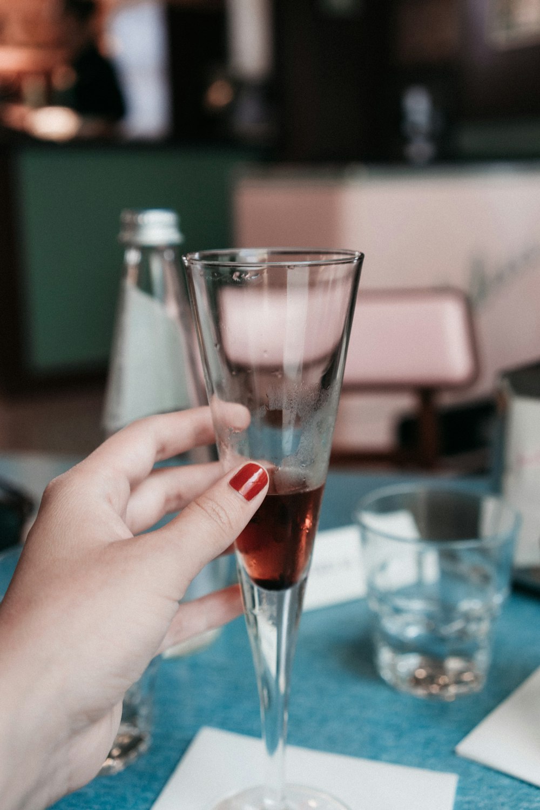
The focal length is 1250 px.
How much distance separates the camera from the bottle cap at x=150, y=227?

630mm

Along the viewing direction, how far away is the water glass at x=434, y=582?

651mm

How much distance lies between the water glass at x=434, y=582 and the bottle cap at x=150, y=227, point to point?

234mm

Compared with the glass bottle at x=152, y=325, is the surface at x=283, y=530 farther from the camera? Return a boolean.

False

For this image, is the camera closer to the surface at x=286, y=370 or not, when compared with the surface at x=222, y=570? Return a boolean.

True

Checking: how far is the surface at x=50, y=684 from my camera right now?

466mm

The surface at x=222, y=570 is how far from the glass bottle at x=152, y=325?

129mm

